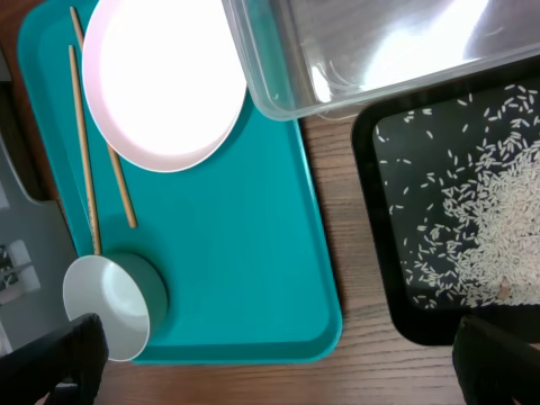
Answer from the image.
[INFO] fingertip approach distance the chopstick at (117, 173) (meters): 0.302
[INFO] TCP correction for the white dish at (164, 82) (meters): left 0.112, up 0.029
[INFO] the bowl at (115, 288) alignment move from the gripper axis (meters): left 0.196, down 0.204
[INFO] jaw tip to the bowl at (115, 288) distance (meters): 0.397
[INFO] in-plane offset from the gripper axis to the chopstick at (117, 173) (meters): left 0.178, down 0.067
